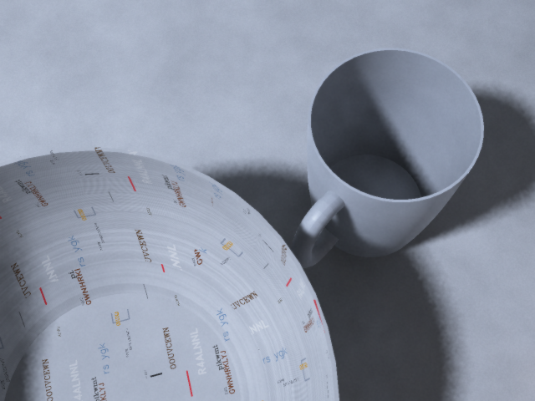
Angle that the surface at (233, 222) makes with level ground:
81 deg
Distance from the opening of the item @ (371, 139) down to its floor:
9.9 cm
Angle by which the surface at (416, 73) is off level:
89 deg
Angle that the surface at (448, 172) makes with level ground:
87 deg
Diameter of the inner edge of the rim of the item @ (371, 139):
7.4 cm
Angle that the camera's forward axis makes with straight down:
21 deg
